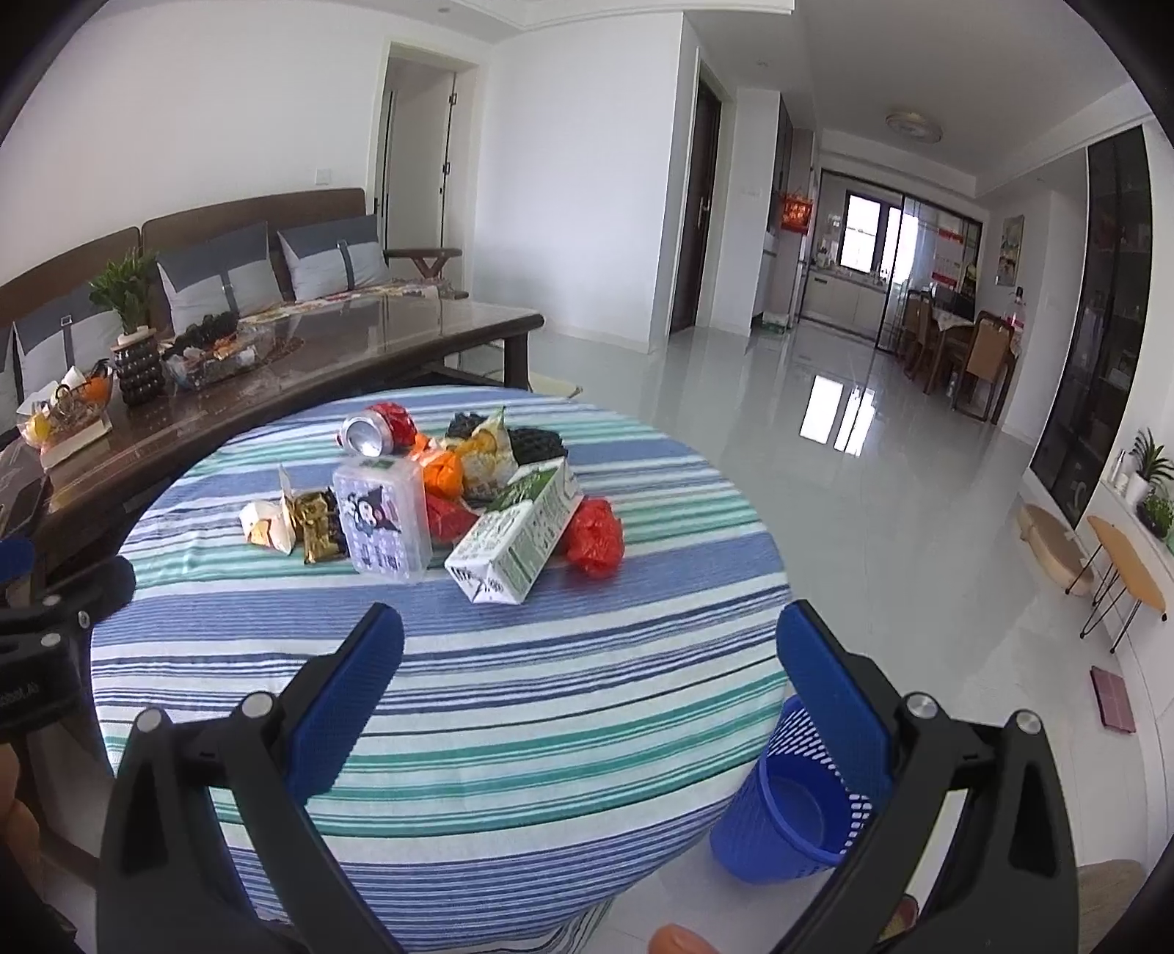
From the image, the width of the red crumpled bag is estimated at 1.8 inches.
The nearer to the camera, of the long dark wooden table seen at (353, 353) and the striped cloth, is the striped cloth.
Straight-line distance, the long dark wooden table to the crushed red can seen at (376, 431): 15.2 inches.
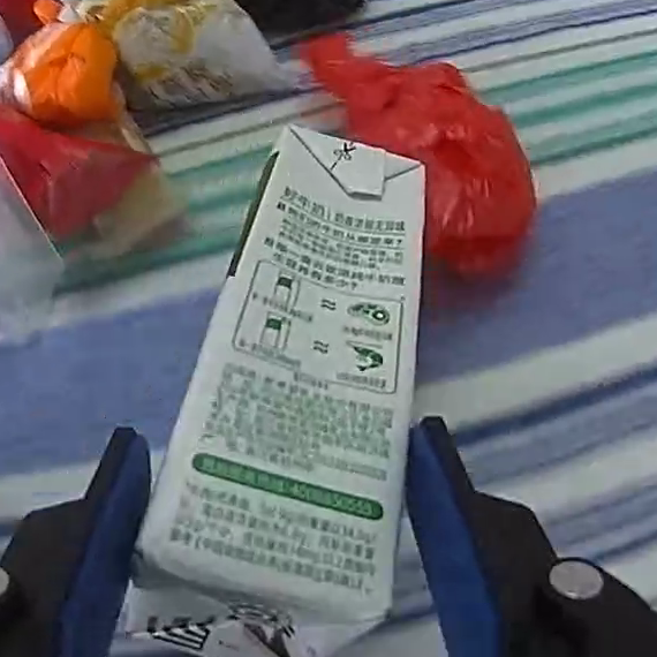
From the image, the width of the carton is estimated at 1.6 inches.
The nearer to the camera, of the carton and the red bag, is the carton.
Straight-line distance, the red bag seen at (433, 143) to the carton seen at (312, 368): 3.8 inches.
